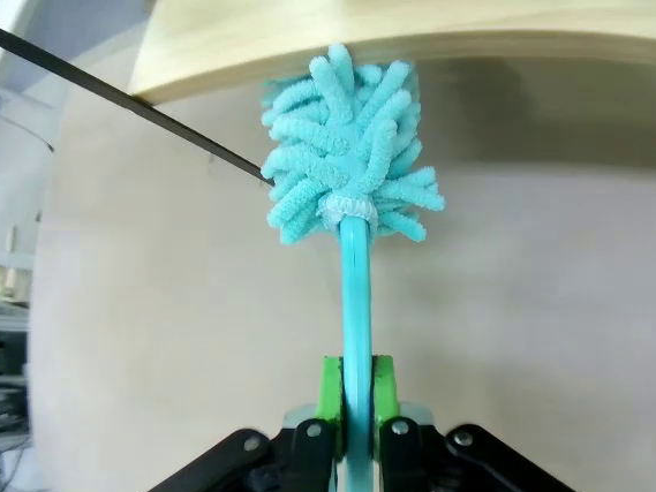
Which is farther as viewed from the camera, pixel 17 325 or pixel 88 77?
pixel 17 325

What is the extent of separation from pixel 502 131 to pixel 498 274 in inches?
3.80

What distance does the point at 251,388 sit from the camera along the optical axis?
30.5 cm

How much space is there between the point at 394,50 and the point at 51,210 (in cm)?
51.6

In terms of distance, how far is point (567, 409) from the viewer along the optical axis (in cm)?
21.4

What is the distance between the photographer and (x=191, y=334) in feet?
1.101

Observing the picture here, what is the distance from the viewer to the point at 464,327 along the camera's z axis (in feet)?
0.819

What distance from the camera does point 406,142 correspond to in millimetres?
138

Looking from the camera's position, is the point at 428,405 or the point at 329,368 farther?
the point at 428,405

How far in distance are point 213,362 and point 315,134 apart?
0.815 feet

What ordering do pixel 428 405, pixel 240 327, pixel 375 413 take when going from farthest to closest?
pixel 240 327, pixel 428 405, pixel 375 413

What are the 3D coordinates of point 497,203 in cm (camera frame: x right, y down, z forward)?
(10.9, -2.8, 25.2)

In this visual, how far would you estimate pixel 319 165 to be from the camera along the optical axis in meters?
0.132

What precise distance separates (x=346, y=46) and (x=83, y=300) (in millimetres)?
415

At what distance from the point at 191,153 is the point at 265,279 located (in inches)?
5.70

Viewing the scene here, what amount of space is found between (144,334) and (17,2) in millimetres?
818

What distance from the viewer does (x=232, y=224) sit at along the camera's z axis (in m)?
0.333

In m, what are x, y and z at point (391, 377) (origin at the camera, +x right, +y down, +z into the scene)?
(0.020, 0.042, 0.128)

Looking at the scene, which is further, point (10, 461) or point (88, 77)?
point (10, 461)

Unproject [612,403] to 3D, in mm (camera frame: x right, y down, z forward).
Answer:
(177, 97, 202)

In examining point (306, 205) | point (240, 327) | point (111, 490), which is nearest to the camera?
point (306, 205)

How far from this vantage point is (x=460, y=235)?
259 millimetres

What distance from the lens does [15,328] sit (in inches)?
55.91
